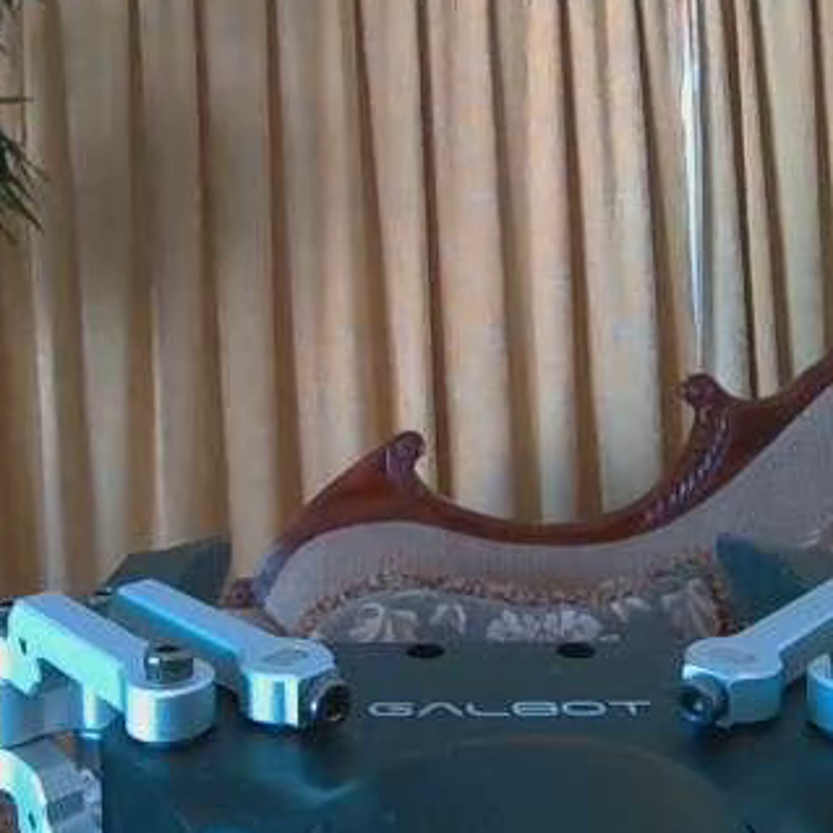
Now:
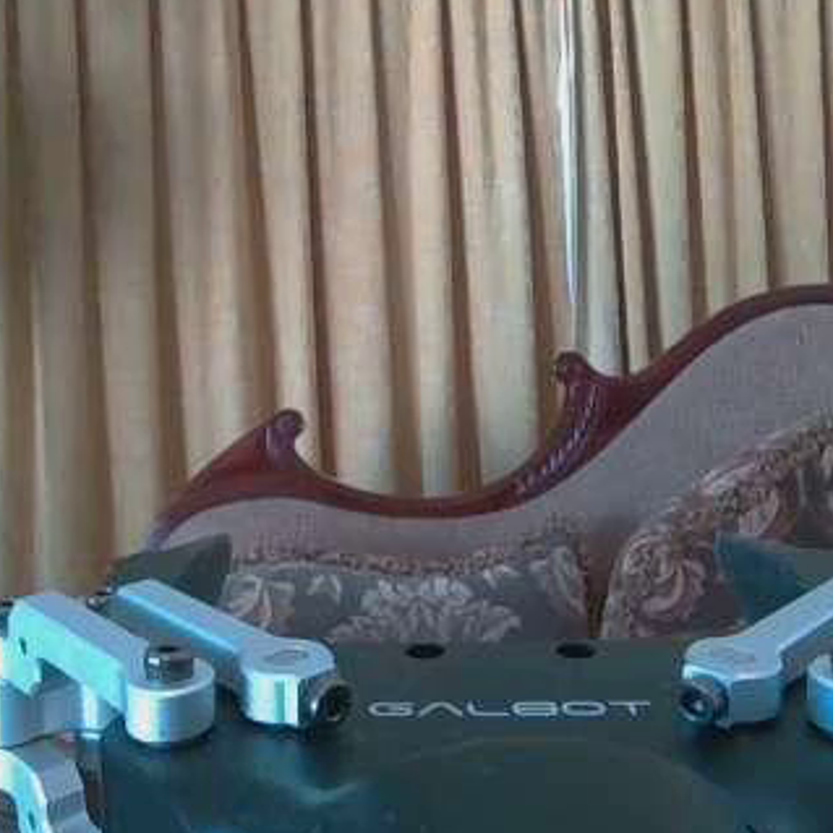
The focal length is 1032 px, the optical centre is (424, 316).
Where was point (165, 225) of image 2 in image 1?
[283, 244]
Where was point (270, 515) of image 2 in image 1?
[389, 539]
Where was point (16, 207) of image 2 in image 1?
[138, 227]
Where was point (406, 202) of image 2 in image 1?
[524, 218]
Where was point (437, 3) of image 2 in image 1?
[556, 15]
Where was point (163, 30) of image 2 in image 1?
[281, 48]
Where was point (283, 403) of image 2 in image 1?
[402, 425]
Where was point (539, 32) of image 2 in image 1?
[662, 42]
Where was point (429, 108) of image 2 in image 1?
[548, 122]
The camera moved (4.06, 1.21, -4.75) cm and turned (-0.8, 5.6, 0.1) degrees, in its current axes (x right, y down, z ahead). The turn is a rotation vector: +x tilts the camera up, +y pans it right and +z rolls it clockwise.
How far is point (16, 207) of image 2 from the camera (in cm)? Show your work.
In image 1: (138, 227)
Lens distortion: small
Corrected for the turn = (138, 227) rotated by (0.8, -5.6, -0.1) degrees = (25, 210)
Parallax in x = 25 - 16 = 9 px, too small to triangulate
Depth by eye ≈ 241.7 cm
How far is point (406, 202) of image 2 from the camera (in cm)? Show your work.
In image 1: (524, 218)
Lens distortion: small
Corrected for the turn = (524, 218) rotated by (0.8, -5.6, -0.1) degrees = (423, 204)
Parallax in x = 423 - 406 = 17 px
Pixels from centre = 423 - 424 = -1 px
Depth = (focal length · move right - pixels from centre · move ahead) / parallax = (1032 · 4.06 - (-1) · (-4.75)) / 17 = (4189.92 - 4.75) / 17 = 4185.17 / 17 = 246.2 cm
